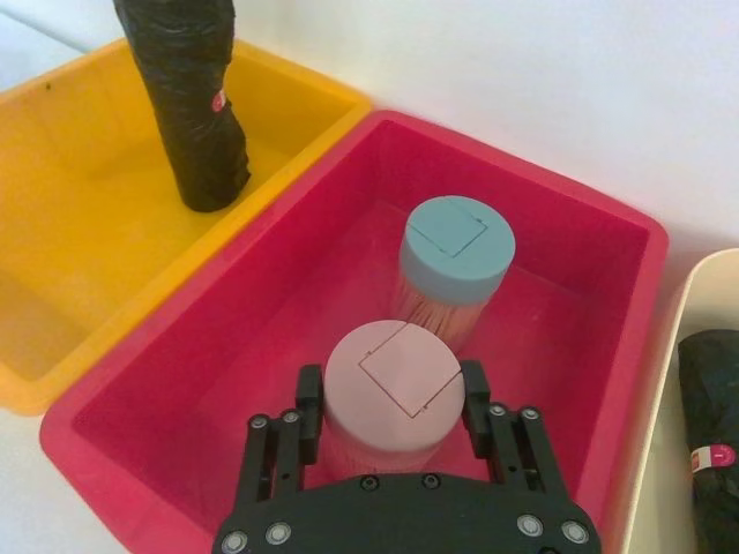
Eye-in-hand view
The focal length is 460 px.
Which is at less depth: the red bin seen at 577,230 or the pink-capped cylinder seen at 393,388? The pink-capped cylinder.
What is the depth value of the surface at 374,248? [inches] Roughly 11.6 in.
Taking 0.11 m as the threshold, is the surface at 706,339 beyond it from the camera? Yes.
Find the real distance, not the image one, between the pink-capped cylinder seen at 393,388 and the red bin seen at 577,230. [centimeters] Roughly 16.2 cm.
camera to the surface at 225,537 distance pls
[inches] Roughly 3.7 in.
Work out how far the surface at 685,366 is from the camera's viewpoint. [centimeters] Roughly 24.5 cm.
